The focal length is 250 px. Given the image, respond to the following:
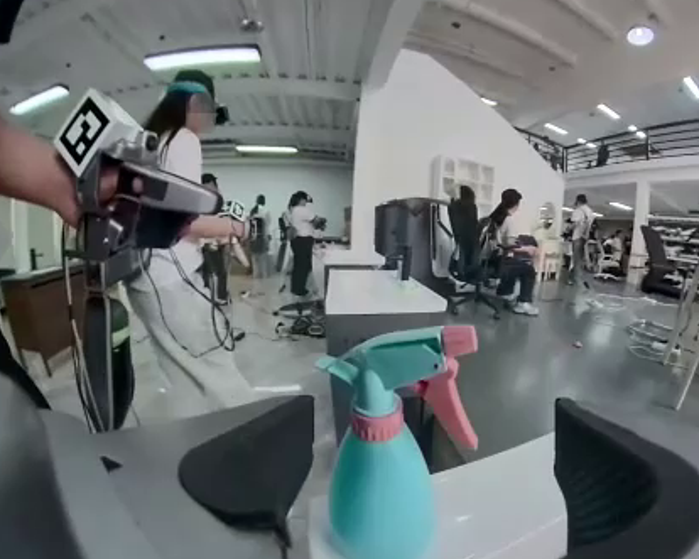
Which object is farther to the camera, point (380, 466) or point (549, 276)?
point (549, 276)

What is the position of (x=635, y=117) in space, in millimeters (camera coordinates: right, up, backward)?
(7507, 4724, -3405)

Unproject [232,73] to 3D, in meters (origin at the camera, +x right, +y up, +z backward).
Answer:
(-1.684, 2.590, -2.817)

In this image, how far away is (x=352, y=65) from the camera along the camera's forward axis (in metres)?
2.53

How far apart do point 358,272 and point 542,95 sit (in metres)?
9.21

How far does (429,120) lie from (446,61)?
14.496 feet

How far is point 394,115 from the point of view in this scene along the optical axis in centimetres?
320.0

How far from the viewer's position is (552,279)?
3.98 meters

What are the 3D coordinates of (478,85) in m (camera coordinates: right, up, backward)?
(3.461, 5.884, -5.779)

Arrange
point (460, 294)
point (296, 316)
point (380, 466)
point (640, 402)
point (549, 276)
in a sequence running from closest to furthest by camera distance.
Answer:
point (380, 466) → point (640, 402) → point (460, 294) → point (296, 316) → point (549, 276)

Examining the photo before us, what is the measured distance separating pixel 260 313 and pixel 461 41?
7715 mm

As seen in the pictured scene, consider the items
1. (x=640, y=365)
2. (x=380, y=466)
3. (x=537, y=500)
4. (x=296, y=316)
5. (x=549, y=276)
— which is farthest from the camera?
(x=549, y=276)

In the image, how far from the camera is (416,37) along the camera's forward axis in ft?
15.63

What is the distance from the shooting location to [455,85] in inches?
127.82

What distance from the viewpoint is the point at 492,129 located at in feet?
11.32

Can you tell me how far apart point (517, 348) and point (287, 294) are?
3466 millimetres

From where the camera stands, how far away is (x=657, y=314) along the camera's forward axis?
160.5 centimetres

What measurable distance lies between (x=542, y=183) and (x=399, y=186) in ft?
10.01

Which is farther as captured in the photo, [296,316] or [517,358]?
[296,316]

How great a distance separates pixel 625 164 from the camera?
327.5cm

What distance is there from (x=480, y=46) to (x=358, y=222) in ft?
21.51

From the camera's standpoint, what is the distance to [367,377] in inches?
5.57

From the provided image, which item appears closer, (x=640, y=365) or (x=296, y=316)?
(x=640, y=365)
